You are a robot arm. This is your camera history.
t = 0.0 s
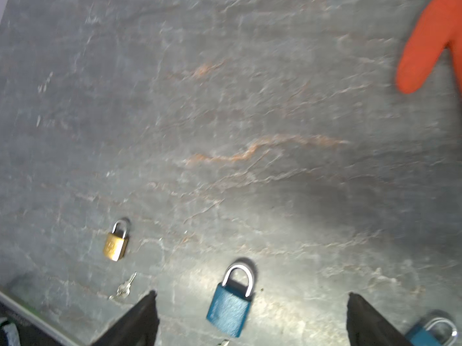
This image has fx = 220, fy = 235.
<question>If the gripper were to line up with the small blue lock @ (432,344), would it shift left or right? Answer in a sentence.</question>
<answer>For the small blue lock @ (432,344), it's right.</answer>
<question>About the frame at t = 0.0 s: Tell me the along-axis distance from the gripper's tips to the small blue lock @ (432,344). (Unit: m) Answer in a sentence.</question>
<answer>It's 0.04 m.</answer>
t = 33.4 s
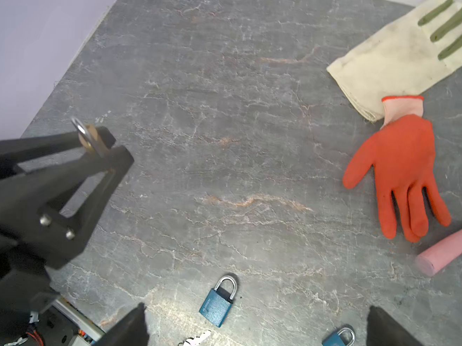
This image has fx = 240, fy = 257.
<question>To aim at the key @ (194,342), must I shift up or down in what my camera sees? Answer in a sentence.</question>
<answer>Move down in the image.</answer>
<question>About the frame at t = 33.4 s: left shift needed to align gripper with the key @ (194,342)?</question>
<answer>Yes.</answer>
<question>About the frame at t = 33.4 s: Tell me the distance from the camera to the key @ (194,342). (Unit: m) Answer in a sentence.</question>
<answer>I'd say 0.34 m.</answer>
